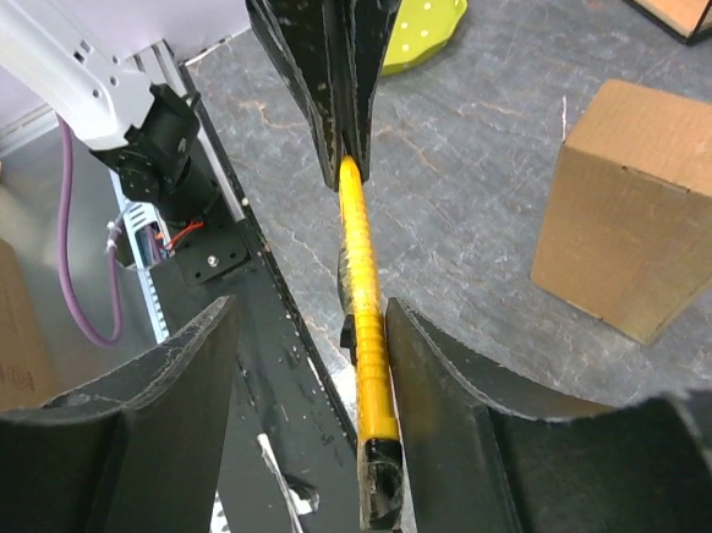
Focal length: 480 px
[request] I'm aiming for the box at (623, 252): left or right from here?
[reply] right
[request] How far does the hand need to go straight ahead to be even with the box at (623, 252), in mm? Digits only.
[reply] 101
